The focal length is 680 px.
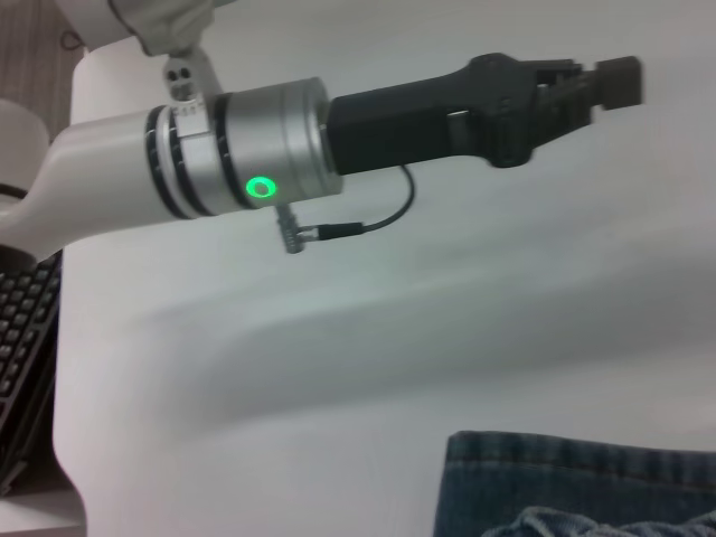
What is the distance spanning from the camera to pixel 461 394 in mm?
363

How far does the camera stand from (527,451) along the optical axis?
33.3cm

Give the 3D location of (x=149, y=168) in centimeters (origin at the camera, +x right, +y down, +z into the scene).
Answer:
(-8.9, -4.2, 28.0)

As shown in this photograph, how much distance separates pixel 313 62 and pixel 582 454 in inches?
14.44

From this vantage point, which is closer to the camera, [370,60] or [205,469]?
[205,469]

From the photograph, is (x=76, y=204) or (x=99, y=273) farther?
(x=99, y=273)

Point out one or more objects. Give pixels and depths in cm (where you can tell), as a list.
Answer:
- shorts (559, 482): 32.2 cm
- keyboard (22, 370)

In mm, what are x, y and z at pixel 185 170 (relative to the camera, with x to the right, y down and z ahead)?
(-74, -41, 279)

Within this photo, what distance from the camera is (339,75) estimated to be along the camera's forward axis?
530 mm

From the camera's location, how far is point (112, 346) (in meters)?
0.435

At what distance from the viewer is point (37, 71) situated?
5.999 ft

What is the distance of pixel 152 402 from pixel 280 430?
0.085m

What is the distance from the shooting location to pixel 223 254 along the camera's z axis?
0.456 metres

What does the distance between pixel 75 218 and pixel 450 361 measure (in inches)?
8.01

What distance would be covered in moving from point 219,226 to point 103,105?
191mm

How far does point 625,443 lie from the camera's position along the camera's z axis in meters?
0.329

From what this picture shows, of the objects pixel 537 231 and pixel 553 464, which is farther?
pixel 537 231

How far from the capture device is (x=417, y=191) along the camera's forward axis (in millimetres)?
448
